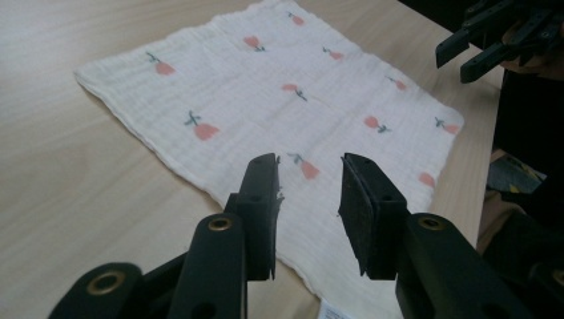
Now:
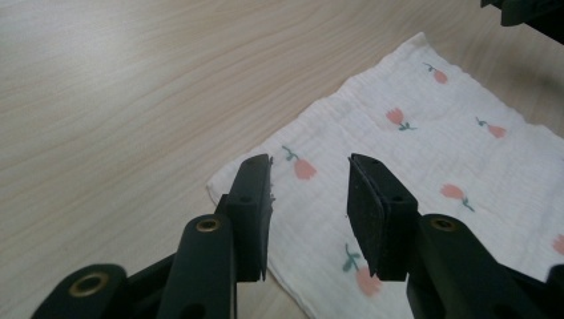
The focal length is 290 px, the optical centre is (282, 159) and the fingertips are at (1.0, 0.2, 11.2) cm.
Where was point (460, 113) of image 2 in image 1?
[310, 43]
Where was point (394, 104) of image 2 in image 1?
[252, 34]
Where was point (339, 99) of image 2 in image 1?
[205, 28]
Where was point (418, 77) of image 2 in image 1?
[278, 20]
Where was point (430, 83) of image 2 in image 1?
[288, 24]
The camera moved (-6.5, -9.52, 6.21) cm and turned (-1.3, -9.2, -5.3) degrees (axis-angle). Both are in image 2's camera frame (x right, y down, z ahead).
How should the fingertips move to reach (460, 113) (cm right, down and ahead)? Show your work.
Match in image 1: (310, 43)
Lens distortion: small
Without the rotation = (310, 43) rotated by (1.3, 9.2, 5.3) degrees = (370, 37)
Disparity in x = 370 - 460 = -90 px
Pixels from centre = 370 - 282 = 88 px
Depth = (focal length · move right - pixels from centre · move ahead) / disparity = (290 · (-6.5) - 88 · 6.21) / (-90) = (-1885 - 546.48) / (-90) = -2431.48 / (-90) = 27.0 cm
Right of the camera ≈ 16.8 cm
Down from the camera ≈ -4.3 cm
Offset = (right, down, depth) - fingertips = (16.8, -4.3, 27.0) - (1.0, 0.2, 11.2) = (15.8, -4.5, 15.8) cm
Between the fingers? no
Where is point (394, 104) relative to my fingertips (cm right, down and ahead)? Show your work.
Match in image 1: (252, 34)
Lens distortion: small
Without the rotation = (252, 34) rotated by (1.3, 9.2, 5.3) degrees = (311, 26)
Disparity in x = 311 - 394 = -83 px
Pixels from centre = 311 - 282 = 29 px
Depth = (focal length · move right - pixels from centre · move ahead) / disparity = (290 · (-6.5) - 29 · 6.21) / (-83) = (-1885 - 180.09) / (-83) = -2065.09 / (-83) = 24.9 cm
Right of the camera ≈ 9.7 cm
Down from the camera ≈ -4.8 cm
Offset = (right, down, depth) - fingertips = (9.7, -4.8, 24.9) - (1.0, 0.2, 11.2) = (8.7, -5.0, 13.7) cm
Between the fingers? no
